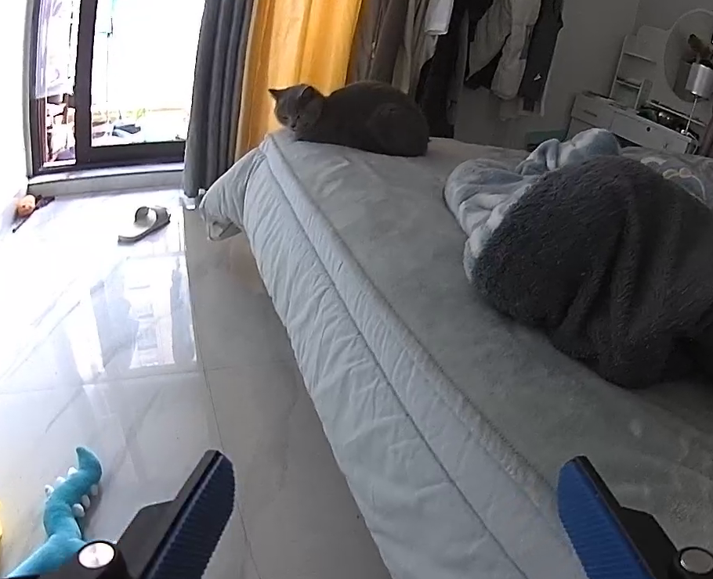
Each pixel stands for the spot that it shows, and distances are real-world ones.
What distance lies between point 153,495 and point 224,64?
4.826 feet

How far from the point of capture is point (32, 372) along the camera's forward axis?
2.930 ft

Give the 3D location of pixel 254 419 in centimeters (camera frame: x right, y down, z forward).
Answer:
(-20.2, 25.1, 90.3)

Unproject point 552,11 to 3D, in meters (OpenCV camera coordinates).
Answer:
(0.818, -1.238, 1.723)

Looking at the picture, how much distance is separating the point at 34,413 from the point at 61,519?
1.014ft

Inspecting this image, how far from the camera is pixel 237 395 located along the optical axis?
37.52 inches

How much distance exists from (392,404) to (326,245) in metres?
0.292

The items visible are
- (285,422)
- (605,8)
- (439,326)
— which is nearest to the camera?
(439,326)

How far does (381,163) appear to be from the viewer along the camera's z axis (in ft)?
3.029

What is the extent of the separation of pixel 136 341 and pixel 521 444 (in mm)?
954

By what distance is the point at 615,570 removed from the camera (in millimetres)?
71

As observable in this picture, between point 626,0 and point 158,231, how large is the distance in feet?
8.871

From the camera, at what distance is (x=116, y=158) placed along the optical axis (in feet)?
6.354

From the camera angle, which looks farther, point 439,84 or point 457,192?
point 439,84

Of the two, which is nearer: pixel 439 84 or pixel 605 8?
pixel 439 84

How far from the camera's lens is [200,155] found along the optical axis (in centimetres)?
173.7

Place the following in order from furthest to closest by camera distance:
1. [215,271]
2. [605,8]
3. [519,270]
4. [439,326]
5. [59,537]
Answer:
[605,8], [215,271], [59,537], [439,326], [519,270]

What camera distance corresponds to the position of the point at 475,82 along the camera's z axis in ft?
6.837

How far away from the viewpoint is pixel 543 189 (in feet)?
1.395

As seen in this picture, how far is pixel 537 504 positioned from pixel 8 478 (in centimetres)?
86.1

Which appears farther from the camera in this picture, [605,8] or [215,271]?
[605,8]

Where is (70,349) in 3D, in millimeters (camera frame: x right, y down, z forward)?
(-673, 125, 983)

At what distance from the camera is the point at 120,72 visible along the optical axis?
1.789m
